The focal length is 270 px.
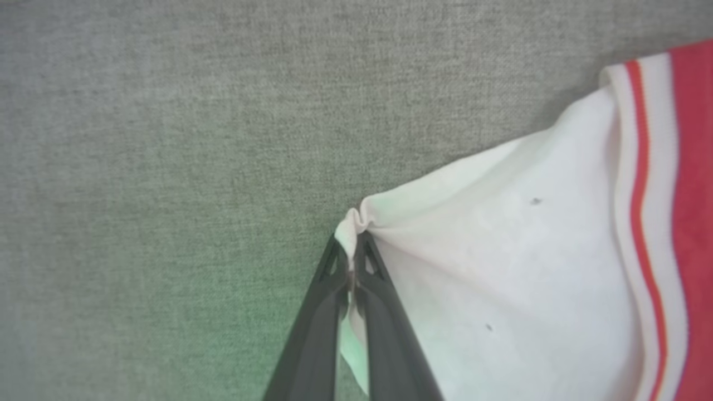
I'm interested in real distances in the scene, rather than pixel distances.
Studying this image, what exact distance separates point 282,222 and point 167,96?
54 millimetres

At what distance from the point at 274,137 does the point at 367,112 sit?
0.030 metres

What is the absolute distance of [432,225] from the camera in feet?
0.281

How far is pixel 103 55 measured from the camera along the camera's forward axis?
0.274ft

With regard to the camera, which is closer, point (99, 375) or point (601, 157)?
point (601, 157)

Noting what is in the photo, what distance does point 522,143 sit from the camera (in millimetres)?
82

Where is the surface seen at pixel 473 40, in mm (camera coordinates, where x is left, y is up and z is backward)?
(-36, 46, -82)

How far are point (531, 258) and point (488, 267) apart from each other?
1.4 centimetres

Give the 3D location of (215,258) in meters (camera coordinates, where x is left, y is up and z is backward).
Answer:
(0.048, -0.023, -0.092)

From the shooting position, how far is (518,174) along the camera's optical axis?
8.1cm

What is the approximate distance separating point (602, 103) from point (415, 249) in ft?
0.223

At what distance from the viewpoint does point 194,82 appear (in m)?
0.084

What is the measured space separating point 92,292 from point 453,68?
0.148 metres

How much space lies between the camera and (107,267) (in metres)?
0.093

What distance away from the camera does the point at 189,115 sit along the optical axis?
8.5 cm

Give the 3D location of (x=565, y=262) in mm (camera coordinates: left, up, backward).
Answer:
(-69, -24, -88)

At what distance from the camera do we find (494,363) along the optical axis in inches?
3.80

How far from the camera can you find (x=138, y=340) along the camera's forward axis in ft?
0.320

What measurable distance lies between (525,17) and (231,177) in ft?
0.343
